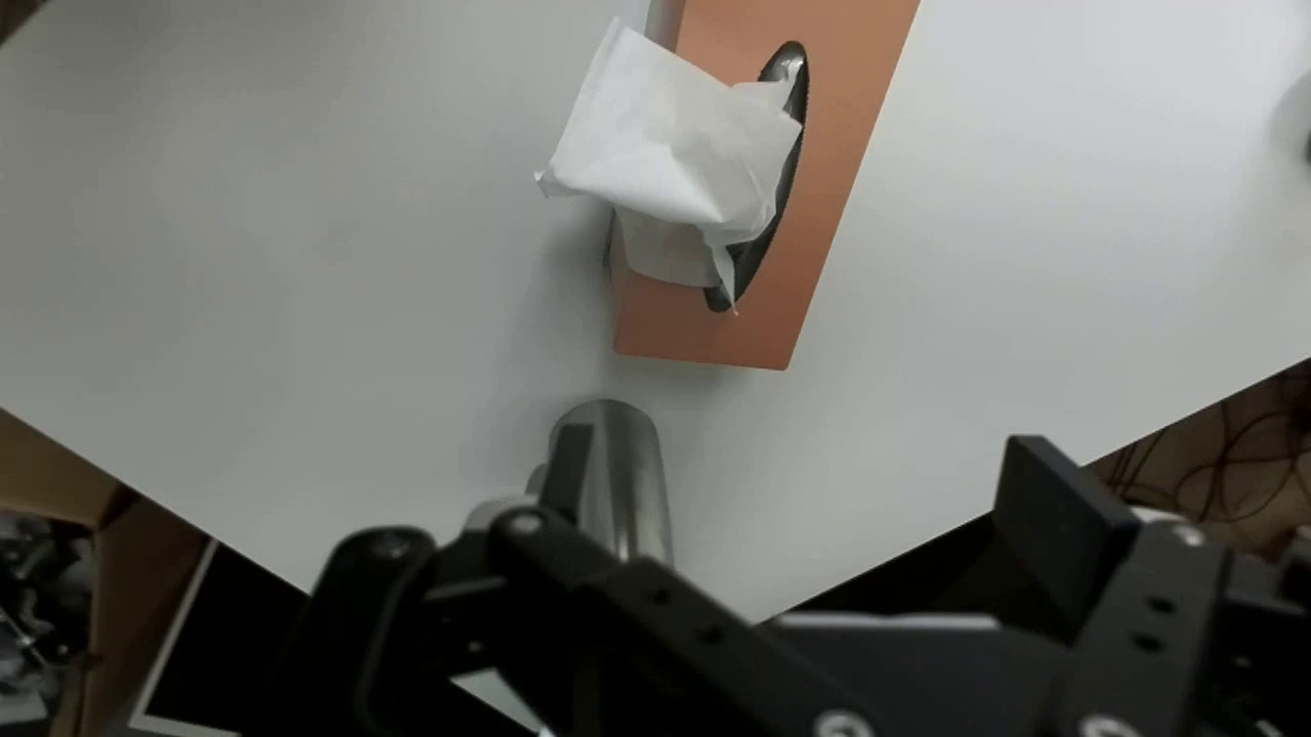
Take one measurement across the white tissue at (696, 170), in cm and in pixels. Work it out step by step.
Actual size ≈ 10.1 cm
Endpoints: (566, 127), (775, 197)
Apparent size = sqrt((775 - 566)^2 + (197 - 127)^2) = 220 px
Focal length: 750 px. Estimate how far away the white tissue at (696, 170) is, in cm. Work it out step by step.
Depth = focal length * actual size / apparent size = 750 * 10.1 / 220 = 34.4 cm
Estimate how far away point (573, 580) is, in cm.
9.7
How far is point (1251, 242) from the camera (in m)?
0.628
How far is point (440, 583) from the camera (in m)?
0.111
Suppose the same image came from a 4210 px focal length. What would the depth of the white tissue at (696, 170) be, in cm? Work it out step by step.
Depth = focal length * actual size / apparent size = 4210 * 10.1 / 220 = 193.3 cm
